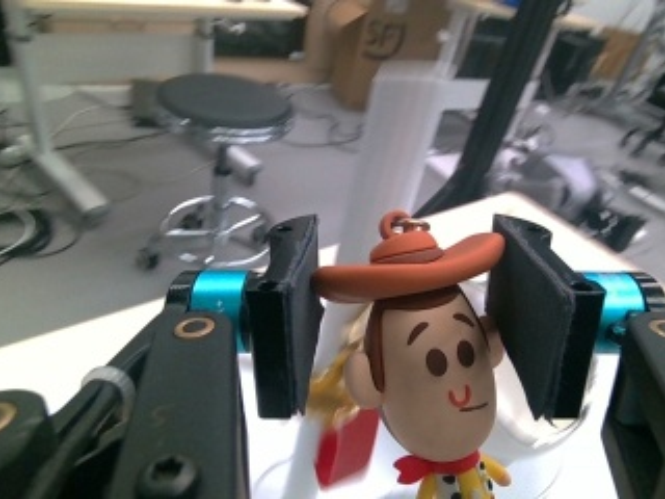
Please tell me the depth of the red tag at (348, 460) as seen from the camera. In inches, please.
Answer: That's 6.9 inches.
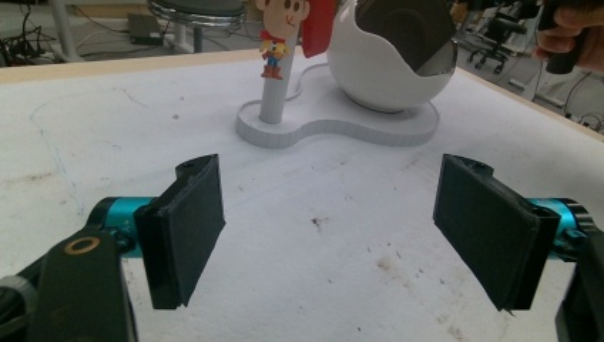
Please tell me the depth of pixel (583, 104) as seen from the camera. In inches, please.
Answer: That's 101.0 inches.
